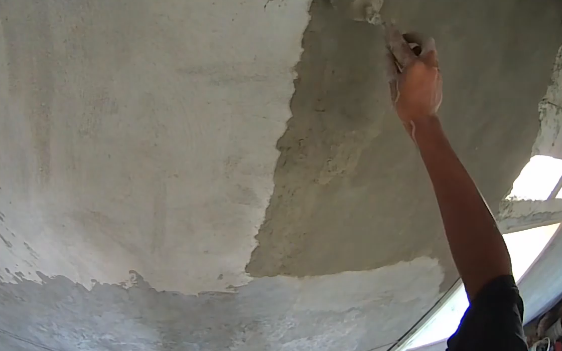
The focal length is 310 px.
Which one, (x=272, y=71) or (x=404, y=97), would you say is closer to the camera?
(x=404, y=97)

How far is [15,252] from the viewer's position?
2.236 feet

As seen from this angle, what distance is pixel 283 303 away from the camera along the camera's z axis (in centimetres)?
102.9

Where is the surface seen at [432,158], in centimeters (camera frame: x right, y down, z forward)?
(19.6, -2.3, 36.6)

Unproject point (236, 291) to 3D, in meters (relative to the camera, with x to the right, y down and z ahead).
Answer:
(-0.140, 0.370, 0.932)

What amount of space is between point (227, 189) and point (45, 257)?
0.64 meters

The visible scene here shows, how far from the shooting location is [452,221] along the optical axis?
357 millimetres

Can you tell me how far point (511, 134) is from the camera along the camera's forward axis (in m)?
0.70

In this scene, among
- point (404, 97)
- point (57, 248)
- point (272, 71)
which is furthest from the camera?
point (57, 248)

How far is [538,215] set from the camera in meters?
1.01

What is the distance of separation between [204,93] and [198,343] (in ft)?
3.54

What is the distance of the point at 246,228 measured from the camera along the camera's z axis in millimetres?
756

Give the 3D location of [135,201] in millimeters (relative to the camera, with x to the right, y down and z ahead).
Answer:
(-334, 58, 655)

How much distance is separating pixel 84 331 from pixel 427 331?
167.9 cm

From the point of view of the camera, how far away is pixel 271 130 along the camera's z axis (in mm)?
600

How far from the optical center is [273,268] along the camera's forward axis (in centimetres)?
88.0

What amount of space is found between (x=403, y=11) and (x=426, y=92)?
9.15 inches

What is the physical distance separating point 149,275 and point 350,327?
0.91 meters

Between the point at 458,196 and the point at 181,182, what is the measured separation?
527mm

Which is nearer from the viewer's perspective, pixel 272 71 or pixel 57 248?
pixel 272 71

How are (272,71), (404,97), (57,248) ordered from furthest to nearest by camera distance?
1. (57,248)
2. (272,71)
3. (404,97)

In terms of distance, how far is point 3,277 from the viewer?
2.465 ft
